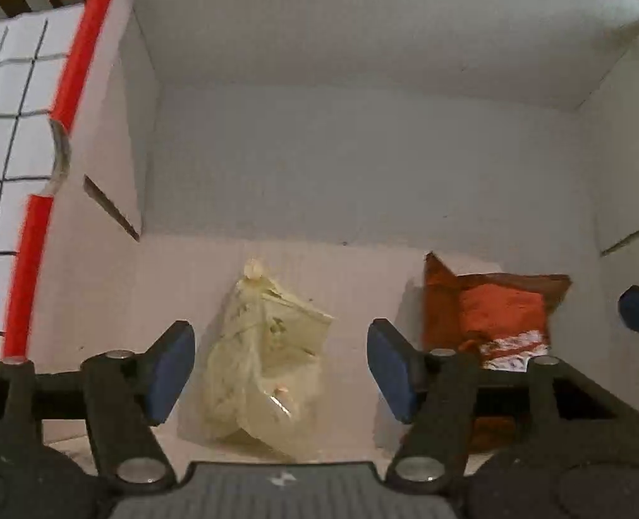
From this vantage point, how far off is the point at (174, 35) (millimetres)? 218 millimeters
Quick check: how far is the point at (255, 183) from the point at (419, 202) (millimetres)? 90 millimeters
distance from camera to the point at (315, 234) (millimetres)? 246 millimeters
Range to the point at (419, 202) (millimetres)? 254 millimeters
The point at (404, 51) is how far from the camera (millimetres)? 235 millimeters
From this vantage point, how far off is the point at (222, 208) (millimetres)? 246 millimeters
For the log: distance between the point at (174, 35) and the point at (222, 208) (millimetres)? 96 millimeters
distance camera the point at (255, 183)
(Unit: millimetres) 250 millimeters
